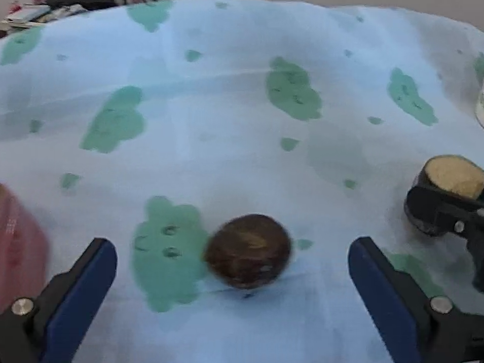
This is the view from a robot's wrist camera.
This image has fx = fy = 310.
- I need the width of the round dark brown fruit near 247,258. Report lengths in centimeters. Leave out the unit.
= 3.7
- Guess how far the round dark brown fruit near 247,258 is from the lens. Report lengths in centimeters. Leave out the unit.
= 12.8
